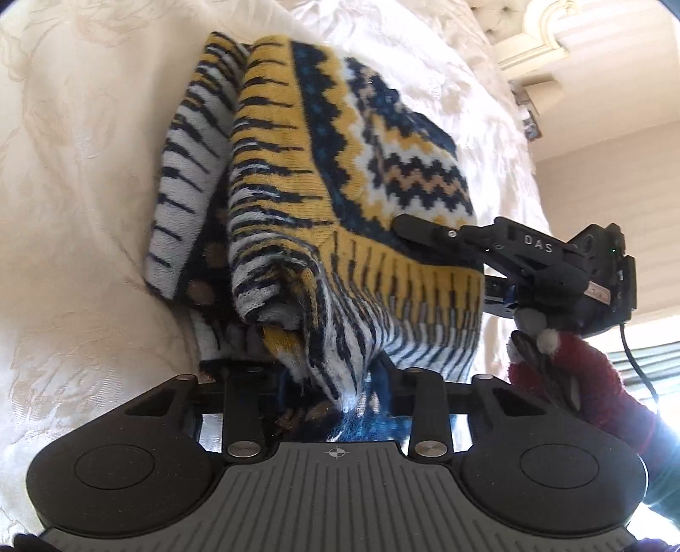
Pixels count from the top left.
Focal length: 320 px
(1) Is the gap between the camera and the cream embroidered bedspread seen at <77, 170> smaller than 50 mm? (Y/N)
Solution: N
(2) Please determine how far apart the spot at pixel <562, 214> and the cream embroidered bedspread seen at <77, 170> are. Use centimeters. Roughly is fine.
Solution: 246 cm
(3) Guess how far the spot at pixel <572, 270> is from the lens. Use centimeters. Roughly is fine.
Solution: 16 cm
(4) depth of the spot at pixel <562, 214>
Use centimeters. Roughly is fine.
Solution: 180 cm
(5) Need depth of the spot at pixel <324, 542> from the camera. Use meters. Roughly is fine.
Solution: 0.04 m
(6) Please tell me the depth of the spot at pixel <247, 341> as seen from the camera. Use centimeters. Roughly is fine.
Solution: 13 cm
